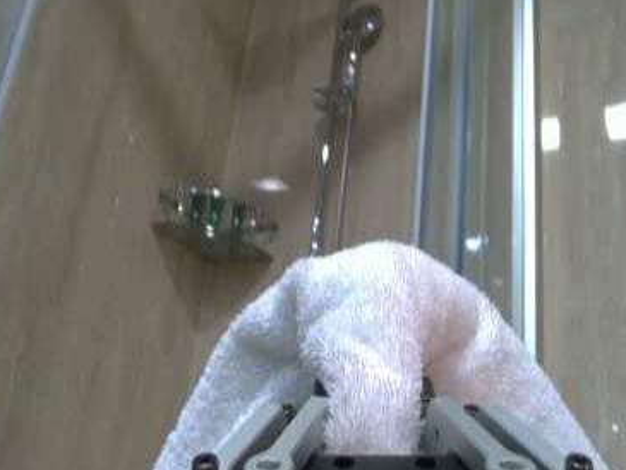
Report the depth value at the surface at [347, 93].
139 cm
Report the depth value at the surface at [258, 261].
143 cm
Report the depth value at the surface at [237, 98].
164 cm
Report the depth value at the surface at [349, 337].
20 cm
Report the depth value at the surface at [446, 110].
78 cm
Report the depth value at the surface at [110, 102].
129 cm
